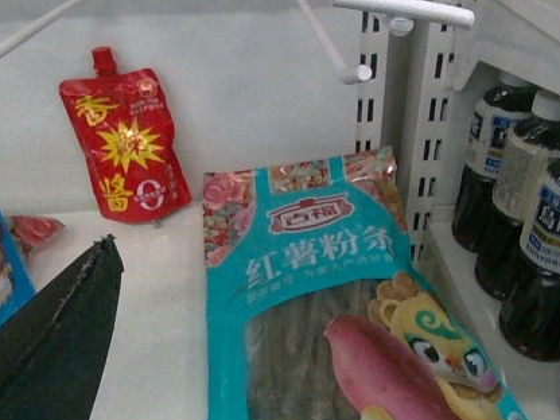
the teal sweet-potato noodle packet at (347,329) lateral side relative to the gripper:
right
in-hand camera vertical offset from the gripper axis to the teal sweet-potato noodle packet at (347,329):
down: 22.5 centimetres
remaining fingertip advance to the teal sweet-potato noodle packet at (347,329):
17.3 centimetres
